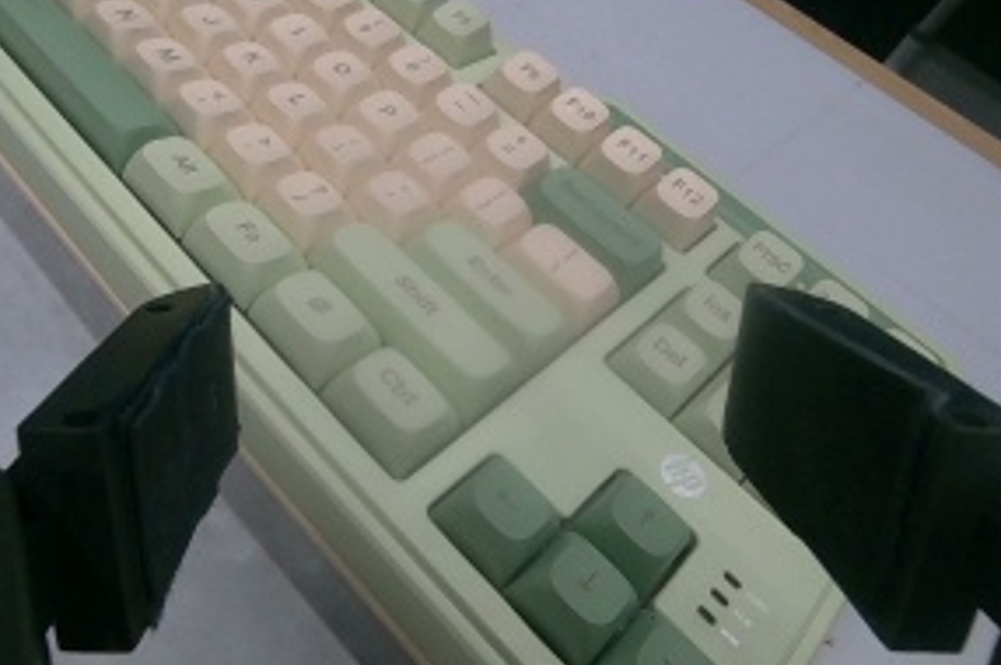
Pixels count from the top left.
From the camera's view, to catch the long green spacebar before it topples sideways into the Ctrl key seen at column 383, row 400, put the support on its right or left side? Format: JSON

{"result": "right"}

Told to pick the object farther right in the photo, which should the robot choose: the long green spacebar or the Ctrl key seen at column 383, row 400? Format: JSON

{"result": "the Ctrl key"}

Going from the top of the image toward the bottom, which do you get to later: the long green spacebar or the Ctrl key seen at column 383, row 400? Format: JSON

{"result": "the Ctrl key"}

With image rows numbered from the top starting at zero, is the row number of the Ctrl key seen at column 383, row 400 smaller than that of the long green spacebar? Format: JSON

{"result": "no"}

